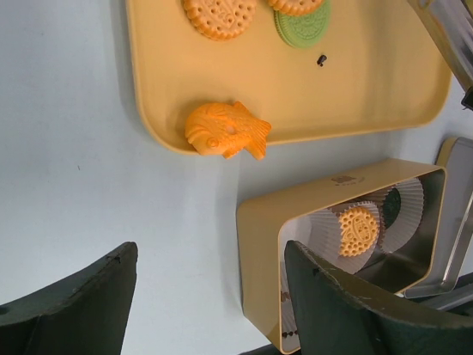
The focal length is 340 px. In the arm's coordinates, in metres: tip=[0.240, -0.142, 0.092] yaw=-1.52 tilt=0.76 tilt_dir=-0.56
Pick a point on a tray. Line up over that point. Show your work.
Tray: pixel (384, 77)
Going straight down, the gripper lands at: (150, 204)
Error right in the picture ≈ 0.214 m
Error up in the picture ≈ 0.085 m
Picture right, in the arm's axes = (cos(yaw), sin(yaw)) = (cos(-1.52), sin(-1.52)) = (0.051, -0.999)
Picture up, in the arm's axes = (-sin(yaw), cos(yaw)) = (0.999, 0.051)
Move = error right * picture right + error up * picture up = 0.214 * (0.051, -0.999) + 0.085 * (0.999, 0.051) = (0.096, -0.209) m
Goal = tip + move = (0.240, -0.142) + (0.096, -0.209) = (0.336, -0.351) m
Length of the move = sqrt(0.096^2 + (-0.209)^2) = 0.230 m
Lined up to begin with (within 0.02 m)? 0.230 >= 0.02, so no
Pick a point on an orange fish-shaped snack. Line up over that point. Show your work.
Orange fish-shaped snack: pixel (223, 129)
Going straight down, the gripper lands at: (150, 204)
Error right in the picture ≈ 0.039 m
Error up in the picture ≈ 0.048 m
Picture right, in the arm's axes = (cos(yaw), sin(yaw)) = (cos(-1.52), sin(-1.52)) = (0.051, -0.999)
Picture up, in the arm's axes = (-sin(yaw), cos(yaw)) = (0.999, 0.051)
Move = error right * picture right + error up * picture up = 0.039 * (0.051, -0.999) + 0.048 * (0.999, 0.051) = (0.050, -0.037) m
Goal = tip + move = (0.240, -0.142) + (0.050, -0.037) = (0.290, -0.179) m
Length of the move = sqrt(0.050^2 + (-0.037)^2) = 0.062 m
Lined up to begin with (within 0.02 m)? 0.062 >= 0.02, so no
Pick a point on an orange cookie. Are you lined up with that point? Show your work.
Orange cookie: pixel (220, 19)
Going straight down, the gripper lands at: (150, 204)
Error right in the picture ≈ 0.044 m
Error up in the picture ≈ 0.111 m
Picture right, in the arm's axes = (cos(yaw), sin(yaw)) = (cos(-1.52), sin(-1.52)) = (0.051, -0.999)
Picture up, in the arm's axes = (-sin(yaw), cos(yaw)) = (0.999, 0.051)
Move = error right * picture right + error up * picture up = 0.044 * (0.051, -0.999) + 0.111 * (0.999, 0.051) = (0.113, -0.038) m
Goal = tip + move = (0.240, -0.142) + (0.113, -0.038) = (0.353, -0.180) m
Length of the move = sqrt(0.113^2 + (-0.038)^2) = 0.119 m
Lined up (within 0.02 m)? 0.119 >= 0.02, so no
